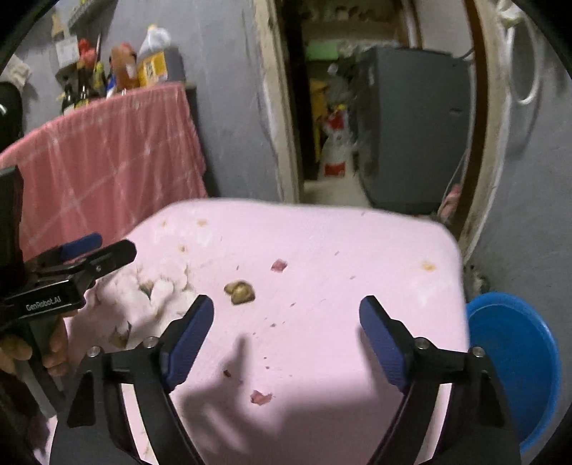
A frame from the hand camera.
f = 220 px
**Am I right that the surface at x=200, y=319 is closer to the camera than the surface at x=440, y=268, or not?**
Yes

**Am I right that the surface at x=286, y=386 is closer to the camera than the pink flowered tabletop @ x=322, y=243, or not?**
Yes

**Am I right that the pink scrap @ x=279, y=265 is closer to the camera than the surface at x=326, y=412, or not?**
No

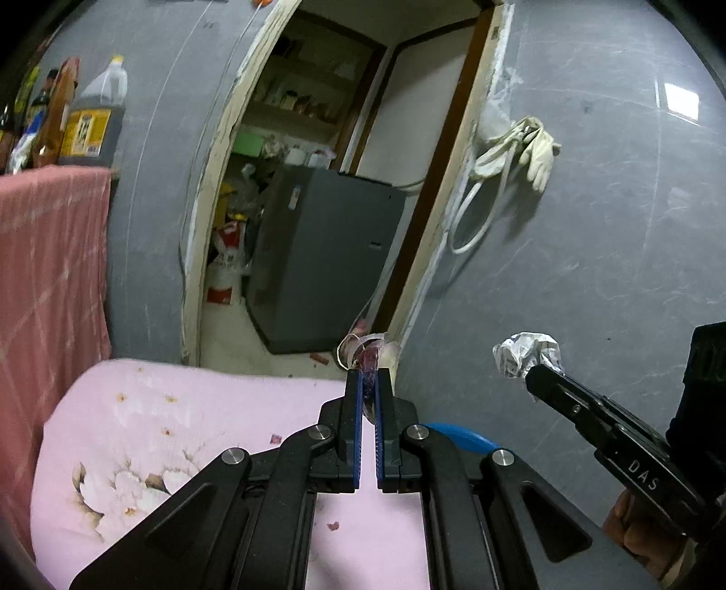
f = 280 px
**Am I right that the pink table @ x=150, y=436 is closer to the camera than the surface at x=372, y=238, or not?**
Yes

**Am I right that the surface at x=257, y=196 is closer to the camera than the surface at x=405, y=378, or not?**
No

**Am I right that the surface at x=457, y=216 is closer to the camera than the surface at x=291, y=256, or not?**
Yes

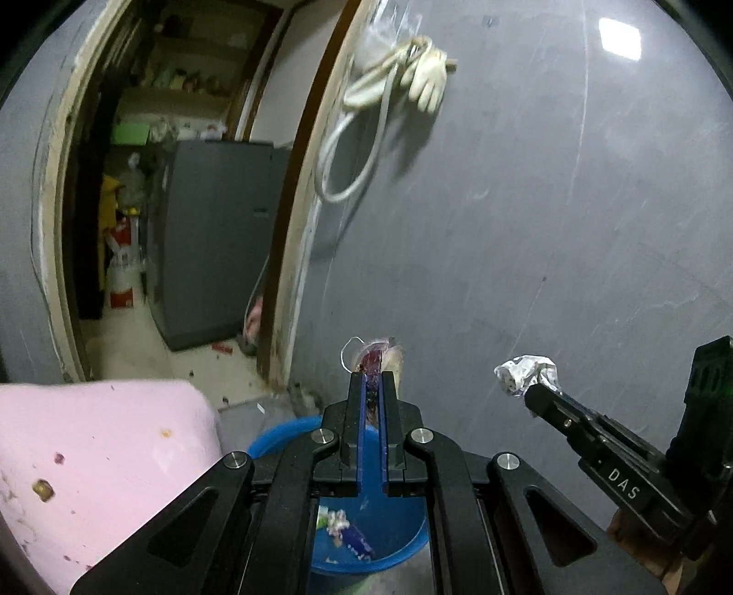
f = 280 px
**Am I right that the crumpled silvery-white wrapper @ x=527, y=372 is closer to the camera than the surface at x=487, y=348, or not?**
Yes

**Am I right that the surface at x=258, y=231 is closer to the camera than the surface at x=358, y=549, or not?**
No

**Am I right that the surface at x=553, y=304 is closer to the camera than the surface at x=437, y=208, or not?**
Yes

